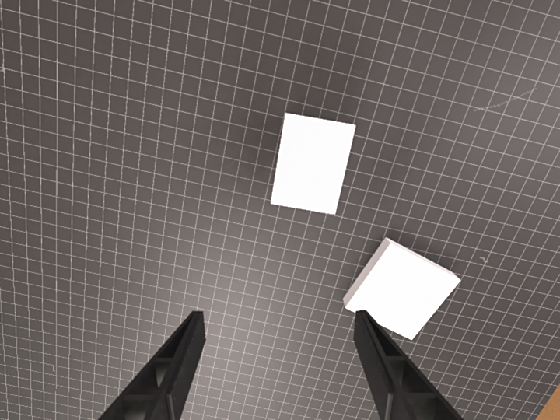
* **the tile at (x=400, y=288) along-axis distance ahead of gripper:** 4.4 cm.
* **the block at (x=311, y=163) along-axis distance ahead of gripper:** 1.8 cm.
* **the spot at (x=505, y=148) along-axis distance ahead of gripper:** 5.1 cm.
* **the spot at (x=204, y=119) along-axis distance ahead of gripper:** 5.7 cm.
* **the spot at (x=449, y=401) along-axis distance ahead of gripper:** 5.1 cm.
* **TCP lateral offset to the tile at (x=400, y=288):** Right 6.7 cm.
